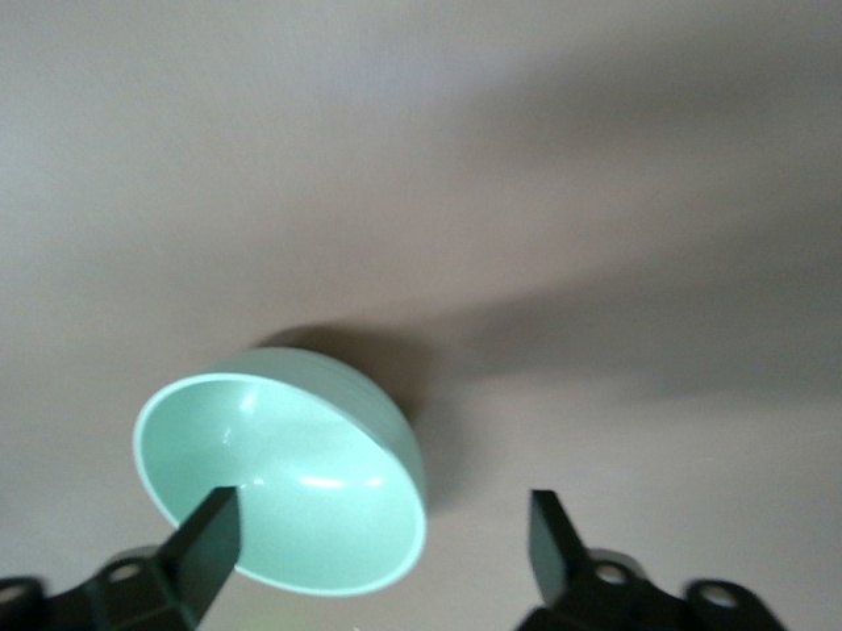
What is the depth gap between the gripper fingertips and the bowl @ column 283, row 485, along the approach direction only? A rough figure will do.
Around 0.10m

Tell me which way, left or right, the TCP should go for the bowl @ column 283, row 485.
Left

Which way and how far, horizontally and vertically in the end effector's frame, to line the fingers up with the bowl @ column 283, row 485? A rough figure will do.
0.06m left and 0.04m down

